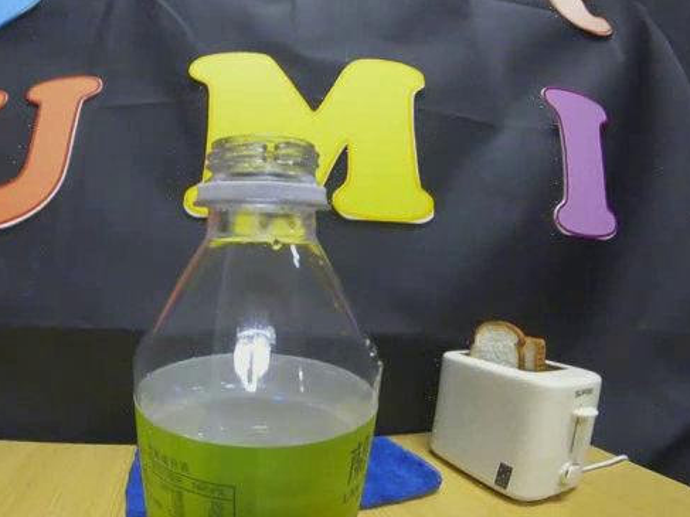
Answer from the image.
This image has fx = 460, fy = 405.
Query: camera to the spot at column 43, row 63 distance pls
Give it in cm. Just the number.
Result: 52.8
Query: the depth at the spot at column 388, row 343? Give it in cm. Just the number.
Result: 55.9
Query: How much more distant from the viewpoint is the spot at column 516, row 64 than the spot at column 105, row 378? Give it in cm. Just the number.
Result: 26.0
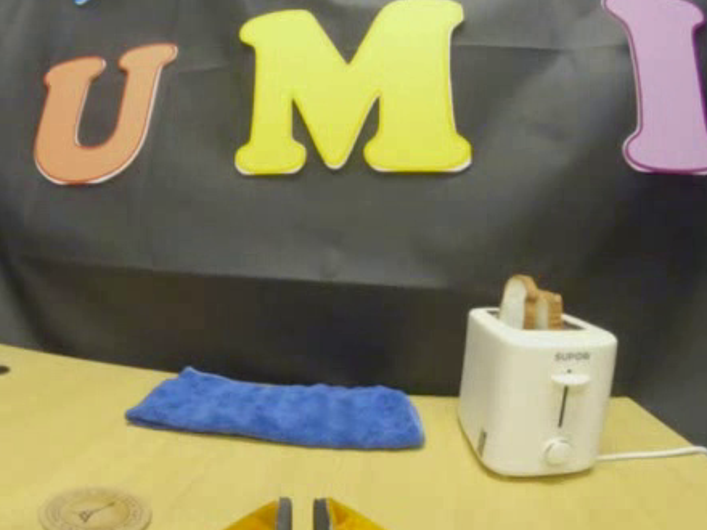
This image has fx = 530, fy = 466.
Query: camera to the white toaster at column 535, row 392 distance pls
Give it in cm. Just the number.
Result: 44.4
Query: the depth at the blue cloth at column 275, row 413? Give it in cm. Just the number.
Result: 58.3
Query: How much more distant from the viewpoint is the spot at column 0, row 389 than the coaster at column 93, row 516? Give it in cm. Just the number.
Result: 25.2
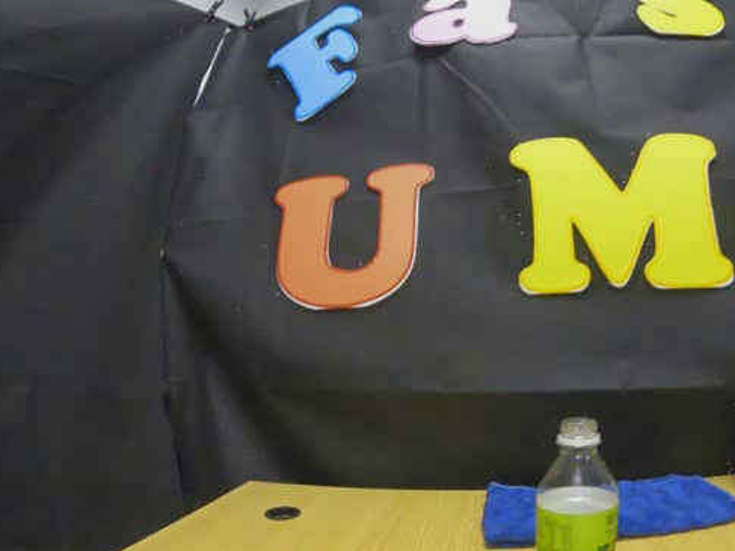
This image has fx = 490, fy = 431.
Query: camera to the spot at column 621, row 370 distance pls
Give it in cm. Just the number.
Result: 57.3
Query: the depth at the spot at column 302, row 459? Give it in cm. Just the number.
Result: 74.2
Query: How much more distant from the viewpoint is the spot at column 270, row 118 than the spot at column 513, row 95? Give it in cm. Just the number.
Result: 22.6
